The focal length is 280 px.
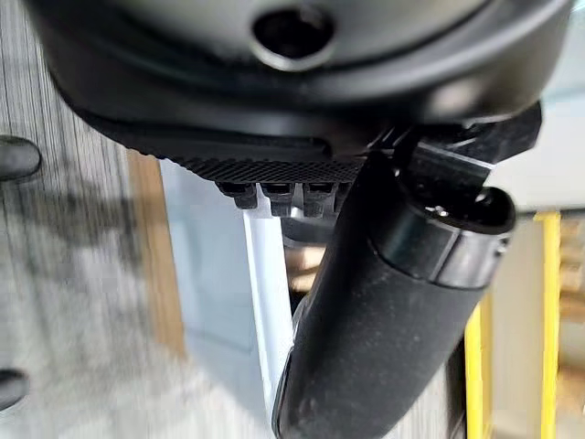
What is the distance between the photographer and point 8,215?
1.364ft

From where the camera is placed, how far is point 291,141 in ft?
0.219

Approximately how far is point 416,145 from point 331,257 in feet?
0.145

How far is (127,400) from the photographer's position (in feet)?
1.730

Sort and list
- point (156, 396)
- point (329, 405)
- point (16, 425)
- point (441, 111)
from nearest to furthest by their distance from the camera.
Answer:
point (441, 111) → point (329, 405) → point (16, 425) → point (156, 396)

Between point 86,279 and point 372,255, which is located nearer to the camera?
point 372,255

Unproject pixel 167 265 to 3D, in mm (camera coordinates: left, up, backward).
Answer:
(286, -71, -576)

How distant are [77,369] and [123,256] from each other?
0.202 metres

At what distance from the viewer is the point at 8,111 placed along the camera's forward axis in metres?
0.414

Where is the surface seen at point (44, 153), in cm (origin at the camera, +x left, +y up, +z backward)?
(42.2, 12.7, -44.5)

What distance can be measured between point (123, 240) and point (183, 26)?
0.579 meters

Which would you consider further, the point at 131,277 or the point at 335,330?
the point at 131,277

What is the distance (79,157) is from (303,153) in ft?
1.879

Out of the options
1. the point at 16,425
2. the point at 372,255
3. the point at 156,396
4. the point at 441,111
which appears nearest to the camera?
the point at 441,111

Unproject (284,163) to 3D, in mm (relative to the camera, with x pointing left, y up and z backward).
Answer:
(6, 21, -87)

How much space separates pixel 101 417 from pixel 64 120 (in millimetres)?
525

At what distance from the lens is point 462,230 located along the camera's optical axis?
0.068m

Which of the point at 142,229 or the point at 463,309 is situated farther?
the point at 142,229

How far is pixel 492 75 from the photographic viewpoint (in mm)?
51

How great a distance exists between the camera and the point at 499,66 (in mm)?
49

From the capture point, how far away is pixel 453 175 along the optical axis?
0.071 metres

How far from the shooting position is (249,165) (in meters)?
0.086

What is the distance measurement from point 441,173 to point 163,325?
2.082ft
